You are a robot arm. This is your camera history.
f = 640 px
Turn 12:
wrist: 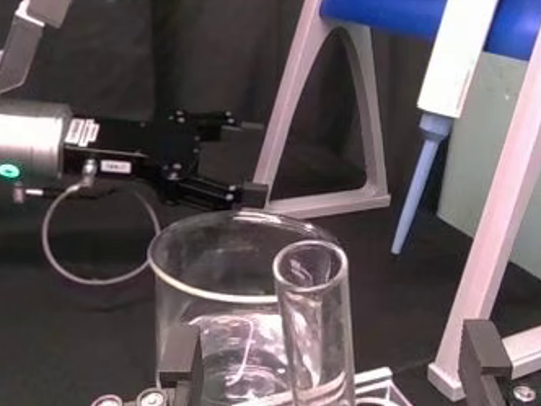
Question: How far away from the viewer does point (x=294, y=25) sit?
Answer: The depth is 0.975 meters.

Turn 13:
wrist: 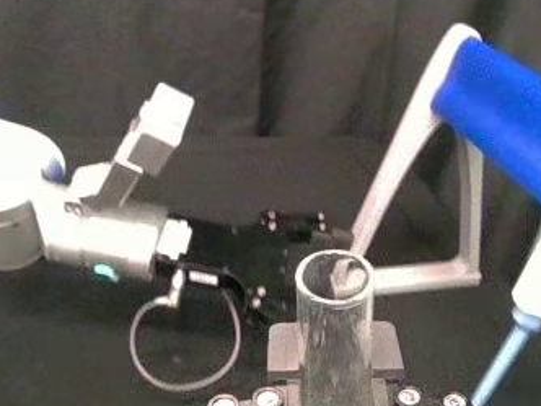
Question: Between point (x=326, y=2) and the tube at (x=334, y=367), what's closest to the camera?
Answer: The tube at (x=334, y=367) is in front.

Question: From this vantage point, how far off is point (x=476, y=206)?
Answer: 0.646 meters.

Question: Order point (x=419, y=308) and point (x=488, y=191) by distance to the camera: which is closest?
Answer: Point (x=419, y=308) is closer to the camera.

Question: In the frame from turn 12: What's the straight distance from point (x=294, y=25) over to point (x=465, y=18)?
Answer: Looks like 0.611 meters.

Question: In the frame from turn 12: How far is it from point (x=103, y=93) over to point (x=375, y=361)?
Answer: Roughly 0.609 meters in a straight line.

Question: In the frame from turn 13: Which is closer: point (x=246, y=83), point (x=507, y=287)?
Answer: Point (x=507, y=287) sits closer.

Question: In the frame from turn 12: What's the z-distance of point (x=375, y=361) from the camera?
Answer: About 0.465 meters from the camera.

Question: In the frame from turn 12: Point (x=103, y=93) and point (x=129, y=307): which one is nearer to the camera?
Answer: It looks like point (x=129, y=307) is nearer.

